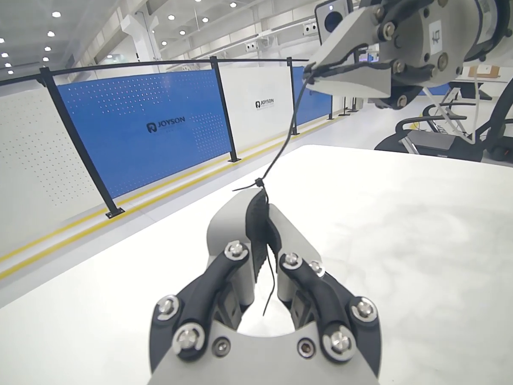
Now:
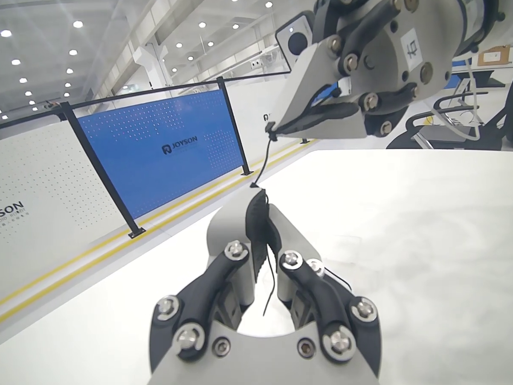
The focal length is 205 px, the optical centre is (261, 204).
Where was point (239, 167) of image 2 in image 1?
[226, 154]
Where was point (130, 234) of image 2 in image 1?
[107, 214]
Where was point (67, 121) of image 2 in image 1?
[45, 88]
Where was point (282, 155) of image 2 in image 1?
[271, 144]
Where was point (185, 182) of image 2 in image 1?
[169, 163]
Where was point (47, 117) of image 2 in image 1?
[25, 82]
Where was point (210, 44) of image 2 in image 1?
[204, 20]
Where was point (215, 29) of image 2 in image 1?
[211, 4]
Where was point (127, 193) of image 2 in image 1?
[107, 171]
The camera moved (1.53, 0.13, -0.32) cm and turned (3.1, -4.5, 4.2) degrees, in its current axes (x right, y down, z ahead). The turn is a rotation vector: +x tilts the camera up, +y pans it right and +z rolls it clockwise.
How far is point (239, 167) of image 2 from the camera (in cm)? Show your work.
Match in image 1: (226, 154)
Lens distortion: small
Corrected for the turn = (226, 154) rotated by (-3.1, 4.5, -4.2) degrees = (240, 168)
Disparity in x = 240 - 239 = 1 px, too small to triangulate
Depth: about 275.9 cm
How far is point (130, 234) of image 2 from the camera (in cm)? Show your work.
Match in image 1: (107, 214)
Lens distortion: too large to triangulate
Depth: about 188.5 cm
